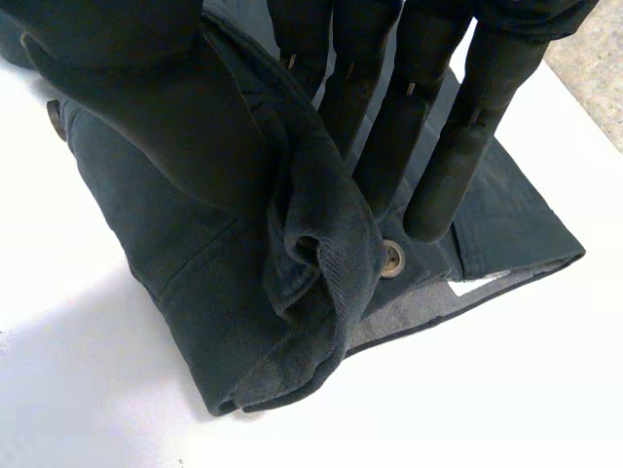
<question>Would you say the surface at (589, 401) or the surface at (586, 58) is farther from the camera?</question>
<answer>surface at (586, 58)</answer>
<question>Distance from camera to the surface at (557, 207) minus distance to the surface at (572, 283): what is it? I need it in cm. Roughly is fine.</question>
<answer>6</answer>
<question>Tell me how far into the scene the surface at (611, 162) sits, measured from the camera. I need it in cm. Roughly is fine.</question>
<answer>54</answer>
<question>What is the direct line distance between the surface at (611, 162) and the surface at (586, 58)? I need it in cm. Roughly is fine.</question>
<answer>18</answer>
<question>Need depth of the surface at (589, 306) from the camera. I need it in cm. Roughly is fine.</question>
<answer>31</answer>
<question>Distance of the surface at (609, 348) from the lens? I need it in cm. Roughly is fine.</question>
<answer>29</answer>
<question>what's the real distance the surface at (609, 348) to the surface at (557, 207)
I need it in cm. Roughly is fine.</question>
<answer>14</answer>
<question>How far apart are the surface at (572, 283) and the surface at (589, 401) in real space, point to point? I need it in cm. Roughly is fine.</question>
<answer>9</answer>
